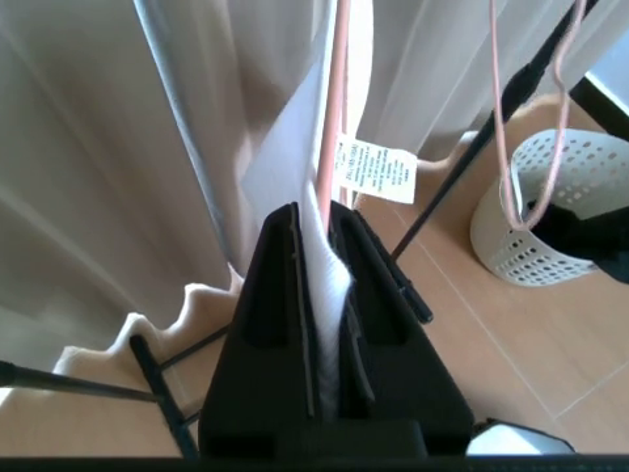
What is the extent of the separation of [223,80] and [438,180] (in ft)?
3.47

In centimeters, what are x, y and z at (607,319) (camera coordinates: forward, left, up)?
(133.6, -86.2, -24.7)

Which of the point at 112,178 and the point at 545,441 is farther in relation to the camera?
the point at 545,441

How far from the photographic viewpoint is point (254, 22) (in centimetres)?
52.8

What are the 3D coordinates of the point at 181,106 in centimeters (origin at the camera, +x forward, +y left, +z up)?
(53.9, 17.2, 16.7)

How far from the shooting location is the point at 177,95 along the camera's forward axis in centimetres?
51.8

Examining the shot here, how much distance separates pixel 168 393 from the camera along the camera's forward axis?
1.15 metres

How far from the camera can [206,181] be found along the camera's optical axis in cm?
72.8

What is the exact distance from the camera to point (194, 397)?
1164mm

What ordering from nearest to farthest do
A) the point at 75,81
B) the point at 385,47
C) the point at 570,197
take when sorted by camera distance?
1. the point at 75,81
2. the point at 385,47
3. the point at 570,197

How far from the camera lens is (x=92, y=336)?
3.484 feet

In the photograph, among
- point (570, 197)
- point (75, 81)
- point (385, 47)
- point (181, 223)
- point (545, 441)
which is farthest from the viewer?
point (570, 197)

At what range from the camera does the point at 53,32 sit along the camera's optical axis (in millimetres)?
387

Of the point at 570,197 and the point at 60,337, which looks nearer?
the point at 60,337

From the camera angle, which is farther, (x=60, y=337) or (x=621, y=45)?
(x=621, y=45)

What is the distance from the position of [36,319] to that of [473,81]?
3.702 ft

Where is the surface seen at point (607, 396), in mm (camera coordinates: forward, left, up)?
(1248, -805, -445)

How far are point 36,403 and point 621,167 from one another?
68.43 inches

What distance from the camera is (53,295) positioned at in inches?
29.94

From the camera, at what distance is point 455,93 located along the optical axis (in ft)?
3.68

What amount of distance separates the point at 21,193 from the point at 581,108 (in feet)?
5.97

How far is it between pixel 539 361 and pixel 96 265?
1.20 meters

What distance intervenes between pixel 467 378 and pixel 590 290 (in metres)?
0.49
